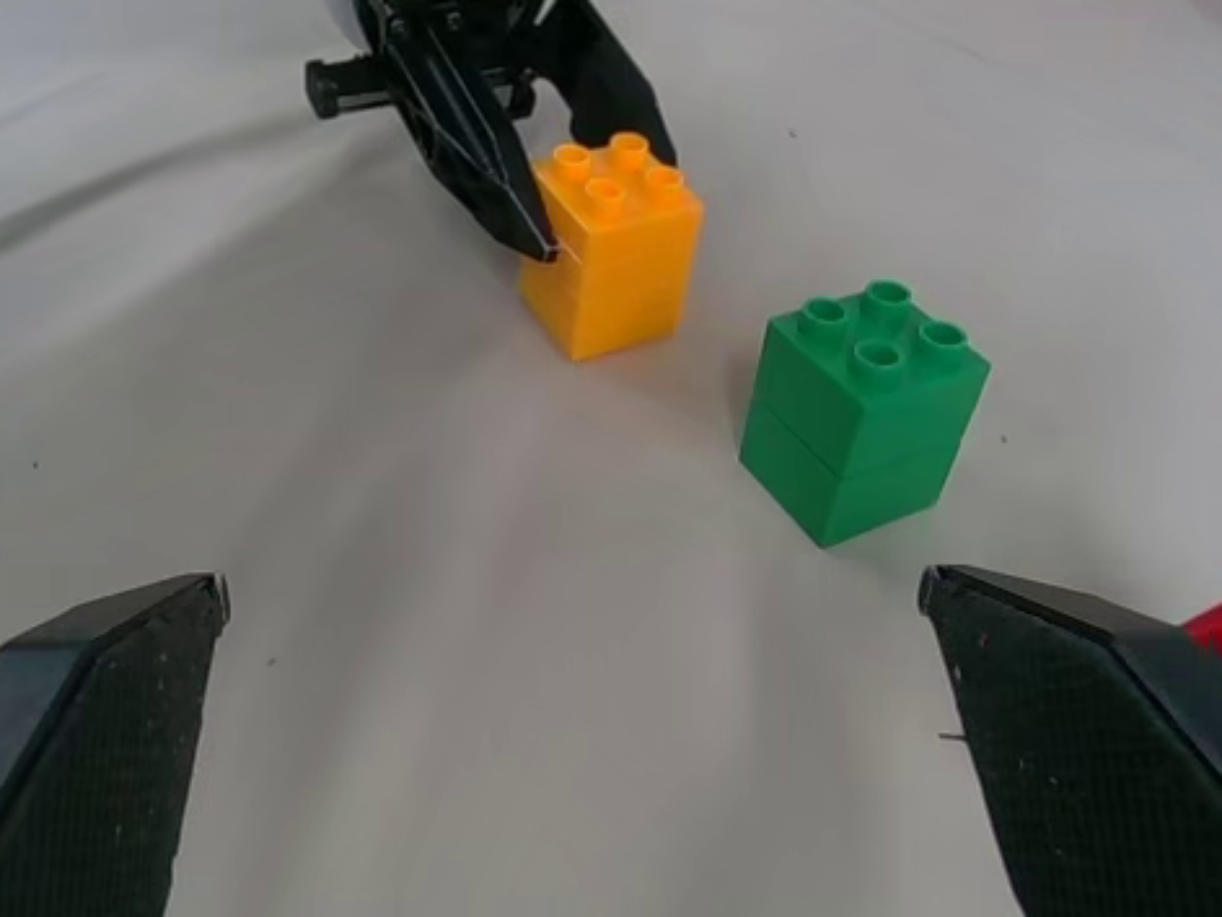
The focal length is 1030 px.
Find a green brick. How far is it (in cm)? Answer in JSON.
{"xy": [876, 382], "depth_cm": 19.1}
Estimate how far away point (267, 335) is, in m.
0.26
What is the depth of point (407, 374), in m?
0.25
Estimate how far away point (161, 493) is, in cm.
22.4
